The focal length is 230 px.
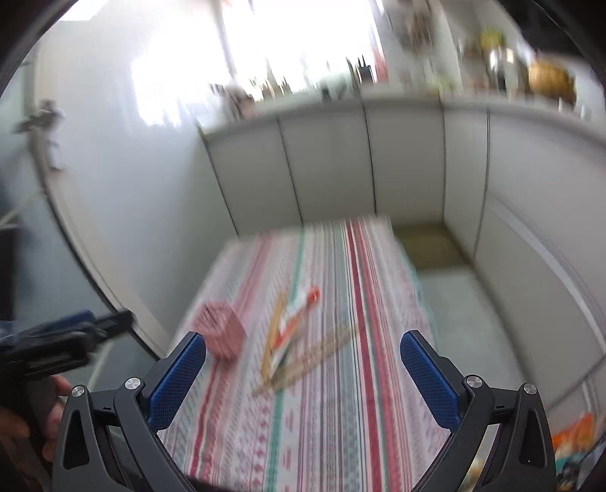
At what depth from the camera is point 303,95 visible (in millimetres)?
1328

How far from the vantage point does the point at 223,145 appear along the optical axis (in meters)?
1.033

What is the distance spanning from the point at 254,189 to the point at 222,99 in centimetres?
72.9

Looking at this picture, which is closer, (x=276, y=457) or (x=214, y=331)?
(x=276, y=457)

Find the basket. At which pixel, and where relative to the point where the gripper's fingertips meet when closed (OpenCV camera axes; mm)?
(222, 334), offset (-157, 93, 280)

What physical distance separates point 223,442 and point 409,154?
128.2cm

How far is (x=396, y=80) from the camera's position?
1.117m

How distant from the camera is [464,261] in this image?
0.999 meters

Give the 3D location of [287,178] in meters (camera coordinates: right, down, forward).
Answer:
(-0.085, -0.447, 1.128)

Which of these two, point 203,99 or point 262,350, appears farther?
point 203,99

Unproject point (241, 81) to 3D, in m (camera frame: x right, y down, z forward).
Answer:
(-0.456, -1.332, 1.246)

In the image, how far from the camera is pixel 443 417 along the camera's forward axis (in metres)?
0.063

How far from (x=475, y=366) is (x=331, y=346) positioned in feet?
1.900

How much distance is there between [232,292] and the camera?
2.166ft

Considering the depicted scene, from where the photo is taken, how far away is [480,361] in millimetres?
595

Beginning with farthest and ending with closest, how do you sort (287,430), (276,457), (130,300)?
(130,300) > (287,430) > (276,457)

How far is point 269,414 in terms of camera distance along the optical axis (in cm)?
36.0

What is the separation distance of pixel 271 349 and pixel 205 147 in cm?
107.5
